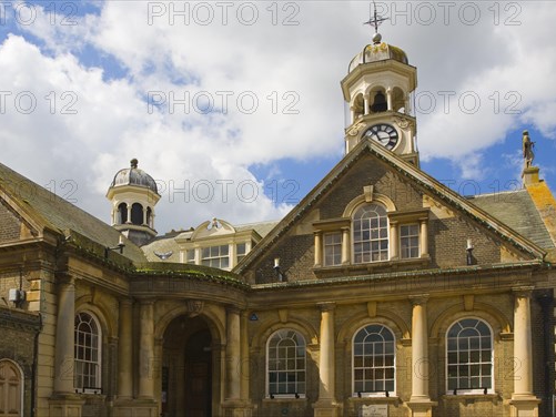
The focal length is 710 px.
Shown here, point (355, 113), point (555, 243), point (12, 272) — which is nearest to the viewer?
point (12, 272)

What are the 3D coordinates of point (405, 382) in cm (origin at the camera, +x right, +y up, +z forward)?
(435, -592, 2442)

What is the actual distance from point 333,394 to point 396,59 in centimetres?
1632

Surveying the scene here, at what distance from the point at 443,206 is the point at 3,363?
50.8 ft

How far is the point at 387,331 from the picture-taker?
2529 cm

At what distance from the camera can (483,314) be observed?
24.1 meters

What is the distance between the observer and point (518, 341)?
23.0 meters

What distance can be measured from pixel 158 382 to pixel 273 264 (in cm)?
641

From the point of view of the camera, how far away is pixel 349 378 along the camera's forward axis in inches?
998

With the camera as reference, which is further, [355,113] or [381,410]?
[355,113]

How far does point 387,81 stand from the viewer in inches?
1300

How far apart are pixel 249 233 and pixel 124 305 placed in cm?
874

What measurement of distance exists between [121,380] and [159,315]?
8.15 ft

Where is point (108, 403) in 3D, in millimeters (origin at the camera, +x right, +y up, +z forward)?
(-5426, -6225, 22611)

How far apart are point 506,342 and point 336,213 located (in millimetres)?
7537

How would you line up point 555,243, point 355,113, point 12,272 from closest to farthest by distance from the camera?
point 12,272, point 555,243, point 355,113

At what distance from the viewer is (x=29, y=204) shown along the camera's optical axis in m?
21.7

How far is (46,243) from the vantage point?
20167 mm

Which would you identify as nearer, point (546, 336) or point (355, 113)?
point (546, 336)

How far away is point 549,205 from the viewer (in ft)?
86.5

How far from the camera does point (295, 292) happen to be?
86.6 feet

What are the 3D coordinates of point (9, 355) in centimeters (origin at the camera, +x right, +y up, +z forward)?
(-724, -396, 1899)
